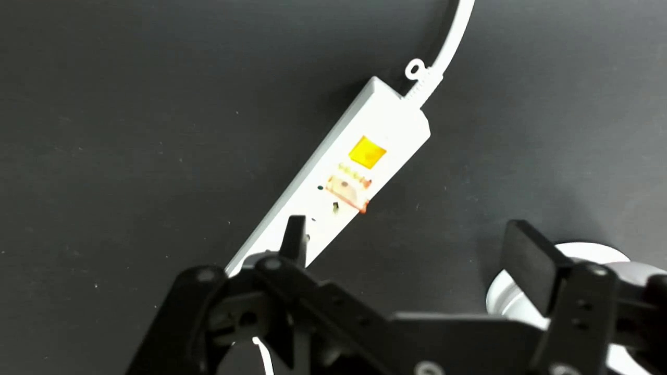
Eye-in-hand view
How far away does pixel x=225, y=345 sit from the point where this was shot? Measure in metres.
Around 0.115 metres.
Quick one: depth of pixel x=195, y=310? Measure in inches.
Roughly 3.7 inches.
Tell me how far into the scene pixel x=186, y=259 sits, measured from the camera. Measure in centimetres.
Estimated at 38.7 centimetres.
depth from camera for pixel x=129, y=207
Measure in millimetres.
It's roughly 355 millimetres from the lens.
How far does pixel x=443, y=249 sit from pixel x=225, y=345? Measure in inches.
The distance is about 11.1 inches.
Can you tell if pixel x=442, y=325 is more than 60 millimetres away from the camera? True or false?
True.
